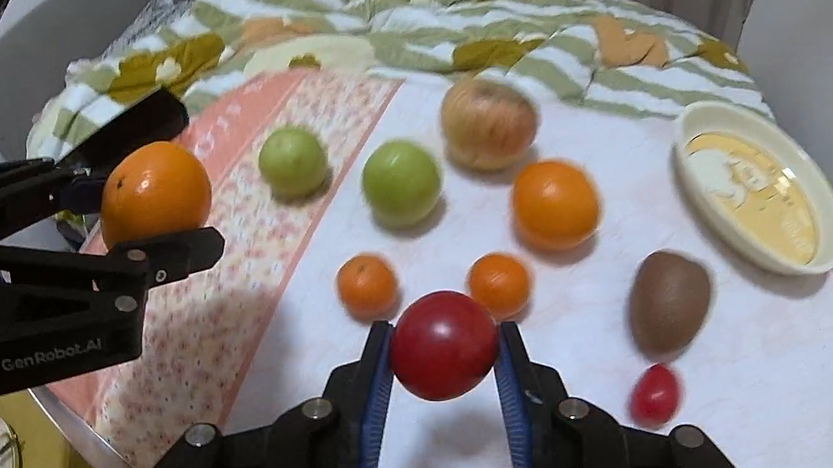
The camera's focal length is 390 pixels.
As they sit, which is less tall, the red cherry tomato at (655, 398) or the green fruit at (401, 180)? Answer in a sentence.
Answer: The red cherry tomato is less tall.
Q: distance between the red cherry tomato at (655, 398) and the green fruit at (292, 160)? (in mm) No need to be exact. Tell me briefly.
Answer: Approximately 269 millimetres.
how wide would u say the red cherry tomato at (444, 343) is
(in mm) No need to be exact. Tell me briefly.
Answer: 32 millimetres wide.
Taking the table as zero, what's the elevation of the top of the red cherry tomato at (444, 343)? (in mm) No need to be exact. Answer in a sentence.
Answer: It reaches 110 millimetres.
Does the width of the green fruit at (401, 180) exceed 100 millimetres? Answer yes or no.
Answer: no
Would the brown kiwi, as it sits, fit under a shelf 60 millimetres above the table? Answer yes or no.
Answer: yes
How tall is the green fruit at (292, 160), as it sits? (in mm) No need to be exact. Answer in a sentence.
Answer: I'd say 45 millimetres.
